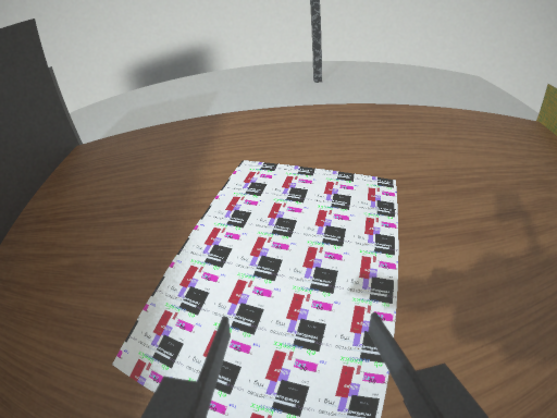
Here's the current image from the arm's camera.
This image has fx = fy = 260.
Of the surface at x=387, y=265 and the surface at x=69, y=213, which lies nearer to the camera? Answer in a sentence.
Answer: It's the surface at x=387, y=265.
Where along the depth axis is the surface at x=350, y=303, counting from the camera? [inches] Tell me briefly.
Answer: About 7.6 inches from the camera.
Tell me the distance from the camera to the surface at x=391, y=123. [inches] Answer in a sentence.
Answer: It's roughly 16.4 inches from the lens.
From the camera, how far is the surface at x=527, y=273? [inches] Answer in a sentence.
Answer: That's 6.9 inches.
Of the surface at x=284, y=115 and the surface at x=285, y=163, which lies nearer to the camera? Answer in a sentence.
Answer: The surface at x=285, y=163 is closer.
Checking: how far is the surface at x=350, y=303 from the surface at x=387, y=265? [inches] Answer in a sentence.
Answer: I get 2.1 inches.
